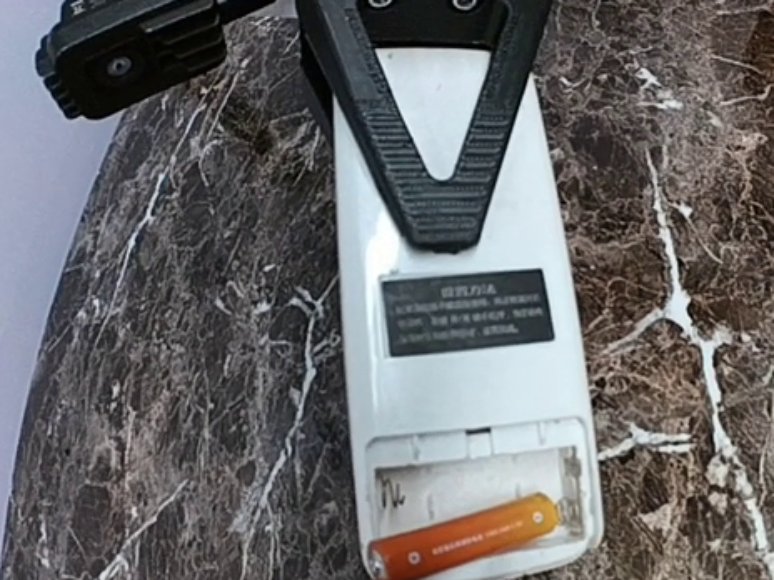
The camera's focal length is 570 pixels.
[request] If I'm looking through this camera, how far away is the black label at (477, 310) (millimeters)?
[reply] Depth: 123mm.
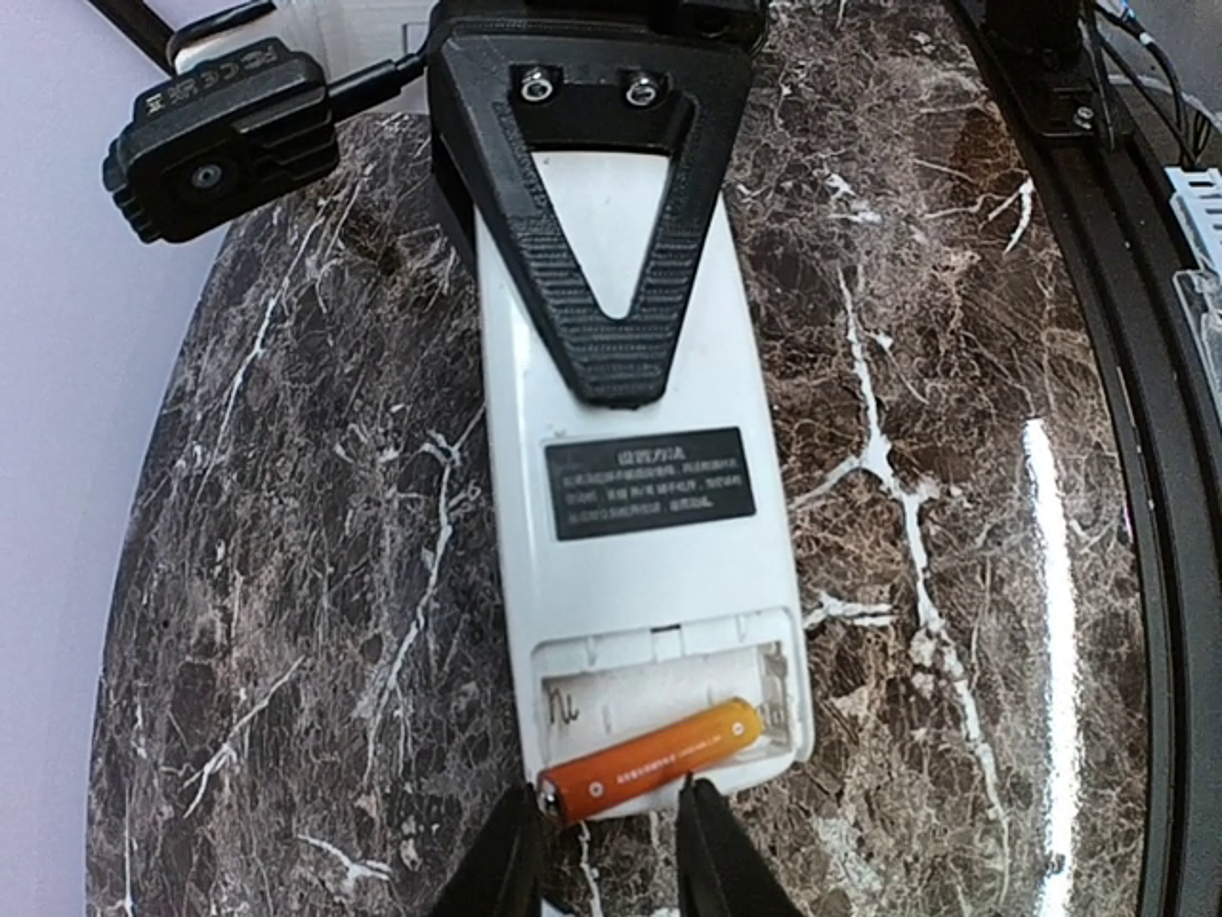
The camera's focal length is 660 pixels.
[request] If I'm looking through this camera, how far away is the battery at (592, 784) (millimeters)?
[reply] Depth: 98mm.
